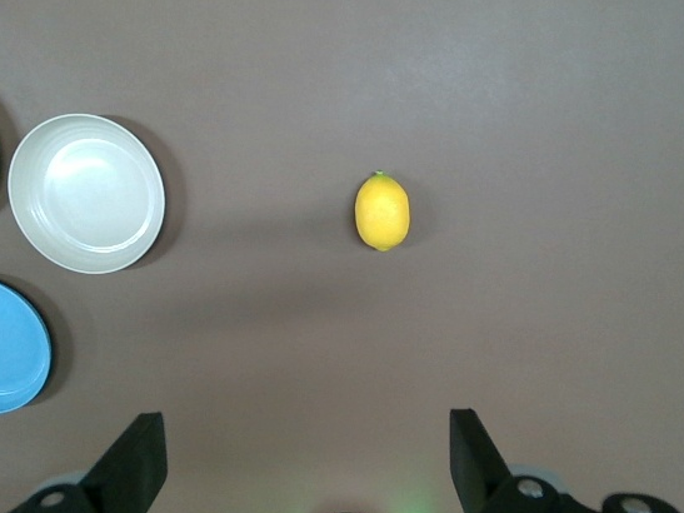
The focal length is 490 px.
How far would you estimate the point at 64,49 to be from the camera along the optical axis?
0.574 meters

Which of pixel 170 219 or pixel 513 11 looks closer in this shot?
pixel 513 11

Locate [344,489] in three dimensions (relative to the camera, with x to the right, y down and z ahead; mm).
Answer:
(4, 334, 701)

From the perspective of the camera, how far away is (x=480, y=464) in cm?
11.8

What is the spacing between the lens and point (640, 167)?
573mm

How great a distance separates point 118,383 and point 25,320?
14.9cm

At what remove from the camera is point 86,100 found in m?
0.588

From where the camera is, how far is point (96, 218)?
2.024 ft

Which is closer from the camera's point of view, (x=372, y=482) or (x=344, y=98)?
(x=344, y=98)

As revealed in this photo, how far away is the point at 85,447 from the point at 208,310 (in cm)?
29.1

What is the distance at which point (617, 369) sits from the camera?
63.6cm

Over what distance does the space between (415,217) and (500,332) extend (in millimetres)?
189

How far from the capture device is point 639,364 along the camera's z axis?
633 millimetres

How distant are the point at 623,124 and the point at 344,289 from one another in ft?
1.279

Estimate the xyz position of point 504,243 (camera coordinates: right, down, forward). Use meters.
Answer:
(0.203, -0.017, 0.604)

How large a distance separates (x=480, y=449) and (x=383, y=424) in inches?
22.78

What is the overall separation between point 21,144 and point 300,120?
13.33 inches

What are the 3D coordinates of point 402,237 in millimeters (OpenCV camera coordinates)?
(69, -23, 560)

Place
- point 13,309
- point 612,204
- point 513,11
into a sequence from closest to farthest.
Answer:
point 513,11 → point 612,204 → point 13,309

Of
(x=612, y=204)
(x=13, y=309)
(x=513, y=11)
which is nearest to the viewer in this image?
(x=513, y=11)

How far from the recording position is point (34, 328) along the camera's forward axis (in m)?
0.650

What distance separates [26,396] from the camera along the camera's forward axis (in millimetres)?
663

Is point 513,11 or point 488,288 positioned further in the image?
point 488,288
